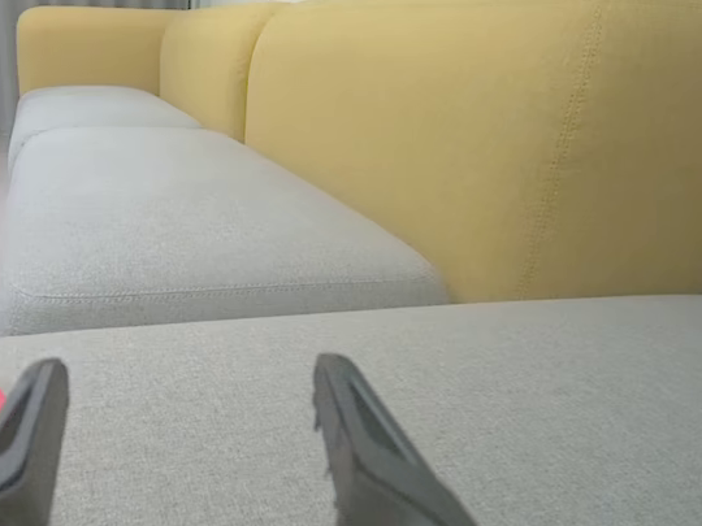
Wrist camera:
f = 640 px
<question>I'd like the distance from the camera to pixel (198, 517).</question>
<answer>292 millimeters from the camera.</answer>
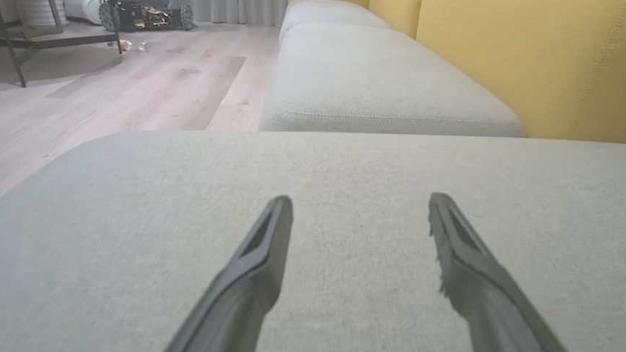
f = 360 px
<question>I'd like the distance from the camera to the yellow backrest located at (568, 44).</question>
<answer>647 millimeters from the camera.</answer>
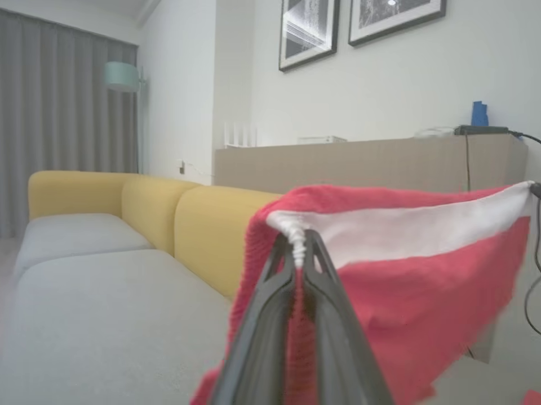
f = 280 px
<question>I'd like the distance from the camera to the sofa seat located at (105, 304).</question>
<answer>769 millimeters from the camera.</answer>
